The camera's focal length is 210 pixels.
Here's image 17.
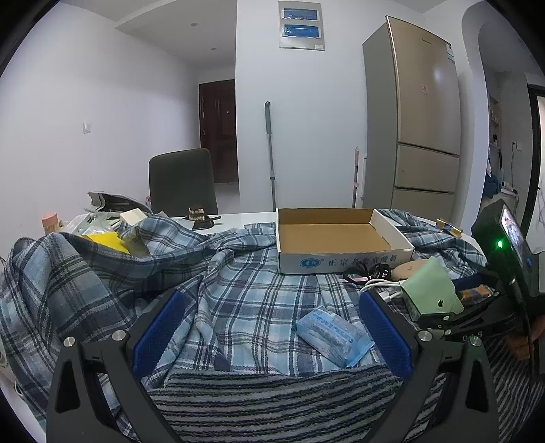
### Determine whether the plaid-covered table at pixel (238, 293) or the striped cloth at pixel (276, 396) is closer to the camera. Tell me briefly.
The striped cloth, I think.

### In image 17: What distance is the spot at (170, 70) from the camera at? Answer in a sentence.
Its depth is about 218 centimetres.

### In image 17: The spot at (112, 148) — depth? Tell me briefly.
Somewhere near 147 centimetres.

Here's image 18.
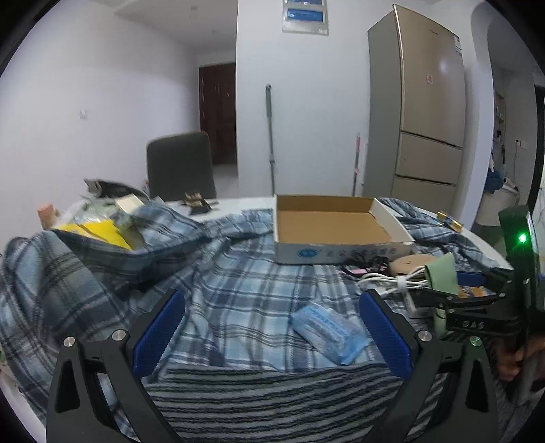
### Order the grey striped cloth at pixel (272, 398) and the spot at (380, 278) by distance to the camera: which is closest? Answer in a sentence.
It looks like the grey striped cloth at pixel (272, 398) is nearer.

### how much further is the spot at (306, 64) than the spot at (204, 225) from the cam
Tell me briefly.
By about 72 centimetres.

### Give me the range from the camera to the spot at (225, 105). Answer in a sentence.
Its depth is about 344 centimetres.

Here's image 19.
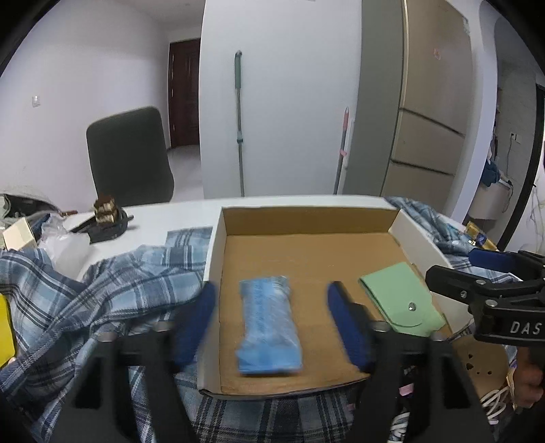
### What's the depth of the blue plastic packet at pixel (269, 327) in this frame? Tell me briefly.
Around 13 centimetres.

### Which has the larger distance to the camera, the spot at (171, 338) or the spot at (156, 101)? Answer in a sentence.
That would be the spot at (156, 101).

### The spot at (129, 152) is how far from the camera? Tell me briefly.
68 centimetres from the camera.

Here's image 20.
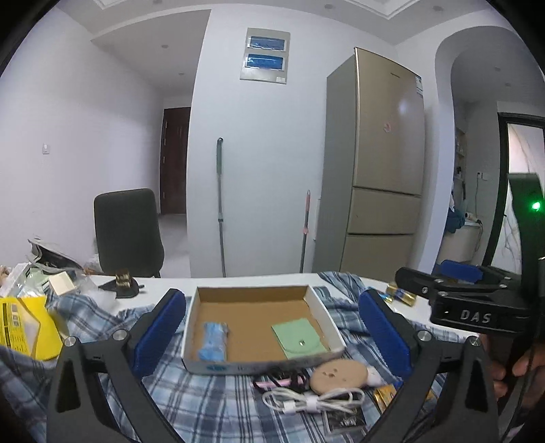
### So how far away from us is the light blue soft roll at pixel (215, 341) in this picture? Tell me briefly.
Somewhere near 28 centimetres.

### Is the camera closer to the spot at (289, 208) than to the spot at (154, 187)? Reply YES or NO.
YES.

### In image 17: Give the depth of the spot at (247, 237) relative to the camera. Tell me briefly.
Maybe 40 centimetres.

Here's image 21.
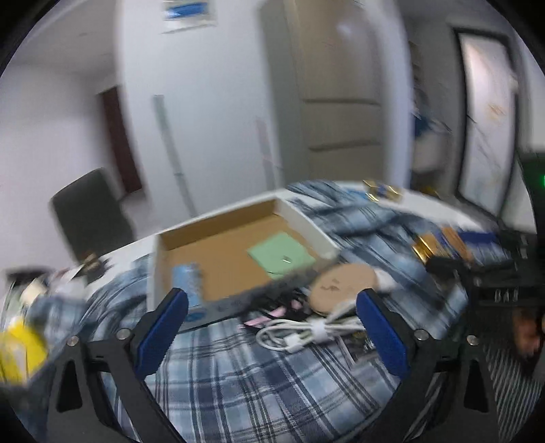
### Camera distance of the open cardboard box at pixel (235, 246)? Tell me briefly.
Maybe 35 centimetres.

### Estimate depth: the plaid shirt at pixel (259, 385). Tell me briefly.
16 centimetres, roughly.

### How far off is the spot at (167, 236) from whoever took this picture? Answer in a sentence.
It's about 34 centimetres away.

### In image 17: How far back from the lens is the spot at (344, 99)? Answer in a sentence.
The spot at (344, 99) sits about 124 centimetres away.

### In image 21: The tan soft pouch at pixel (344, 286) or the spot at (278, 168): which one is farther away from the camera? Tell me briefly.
The spot at (278, 168), I'd say.

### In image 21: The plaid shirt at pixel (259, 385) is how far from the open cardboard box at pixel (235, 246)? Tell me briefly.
Approximately 23 centimetres.

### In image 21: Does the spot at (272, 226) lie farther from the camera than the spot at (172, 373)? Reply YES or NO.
YES.

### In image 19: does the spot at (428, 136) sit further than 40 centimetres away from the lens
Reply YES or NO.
YES.

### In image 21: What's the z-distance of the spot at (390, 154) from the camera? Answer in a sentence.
It's 132 centimetres away.

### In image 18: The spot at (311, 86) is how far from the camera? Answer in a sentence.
I'd say 119 centimetres.

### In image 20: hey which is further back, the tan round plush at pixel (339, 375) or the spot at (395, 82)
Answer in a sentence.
The spot at (395, 82) is the more distant one.

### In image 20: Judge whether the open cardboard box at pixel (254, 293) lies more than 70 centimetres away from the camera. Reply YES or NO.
NO.

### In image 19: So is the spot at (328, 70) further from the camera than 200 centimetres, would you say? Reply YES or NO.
NO.

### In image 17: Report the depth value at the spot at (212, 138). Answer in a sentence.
The depth is 378 centimetres.

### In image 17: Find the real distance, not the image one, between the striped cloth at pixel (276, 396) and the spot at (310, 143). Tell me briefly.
About 150 centimetres.

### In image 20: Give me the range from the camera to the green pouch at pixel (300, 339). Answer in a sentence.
It's roughly 33 centimetres from the lens.

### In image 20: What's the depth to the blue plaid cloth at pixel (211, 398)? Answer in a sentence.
It's about 20 centimetres away.

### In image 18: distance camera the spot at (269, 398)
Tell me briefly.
About 12 centimetres.

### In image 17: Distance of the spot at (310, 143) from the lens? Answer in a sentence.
It's roughly 140 centimetres from the lens.

